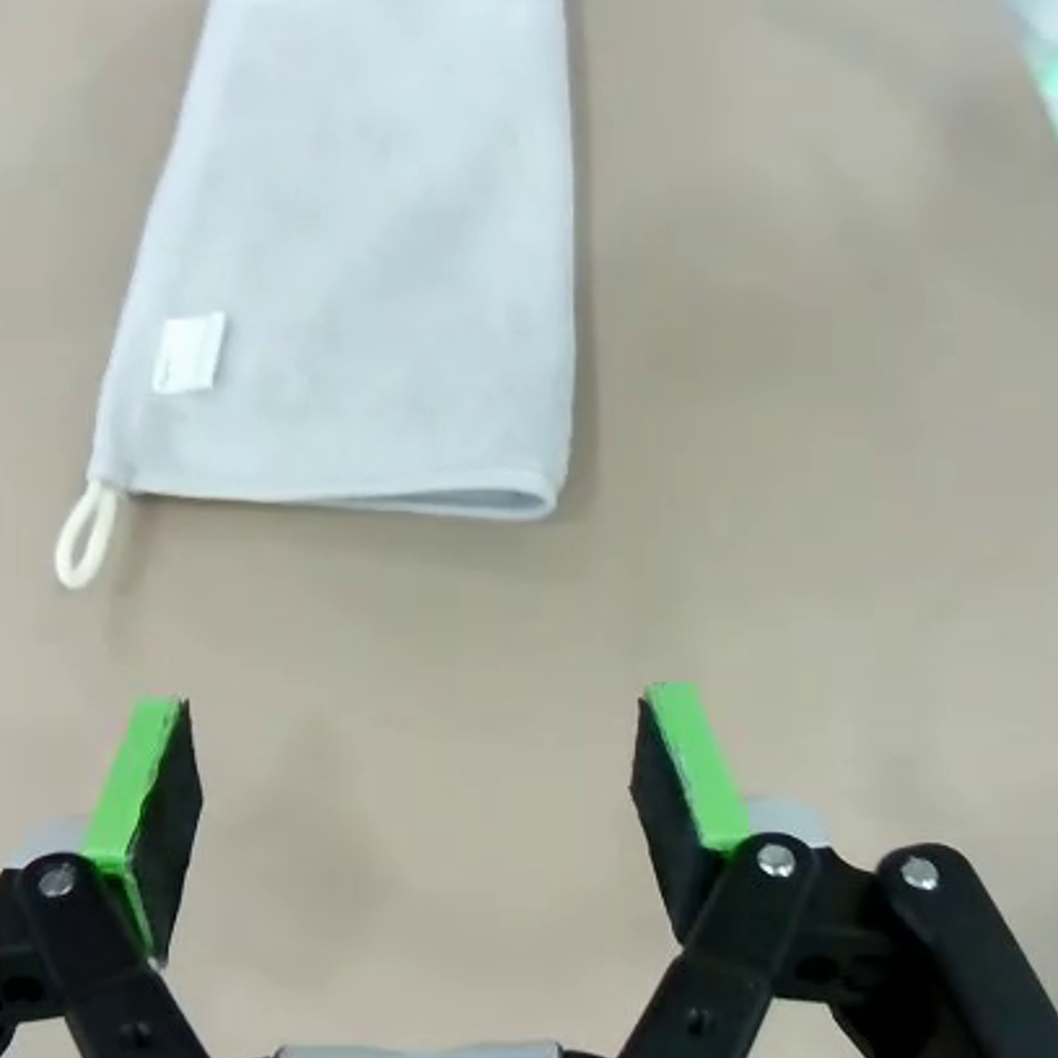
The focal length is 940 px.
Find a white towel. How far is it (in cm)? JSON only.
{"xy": [346, 325], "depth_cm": 35.3}
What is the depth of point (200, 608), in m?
0.31
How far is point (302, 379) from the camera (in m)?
0.35
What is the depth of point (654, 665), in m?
0.30
